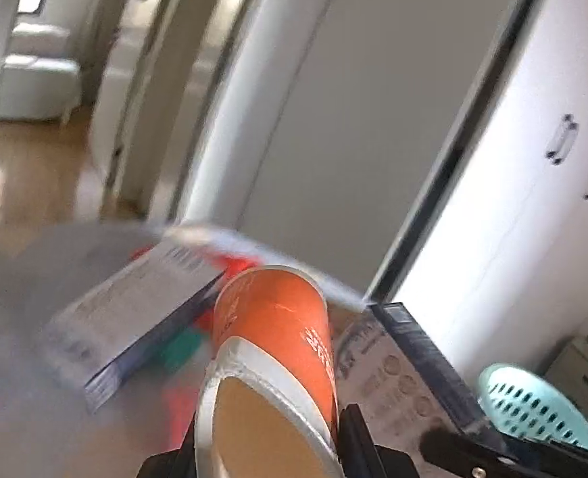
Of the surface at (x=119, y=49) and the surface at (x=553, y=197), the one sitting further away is the surface at (x=119, y=49).
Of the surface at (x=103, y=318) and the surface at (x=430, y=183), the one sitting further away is the surface at (x=430, y=183).
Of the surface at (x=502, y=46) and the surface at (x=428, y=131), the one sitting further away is the surface at (x=428, y=131).
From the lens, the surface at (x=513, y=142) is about 707 mm away.
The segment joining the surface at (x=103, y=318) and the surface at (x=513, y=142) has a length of 757 mm.
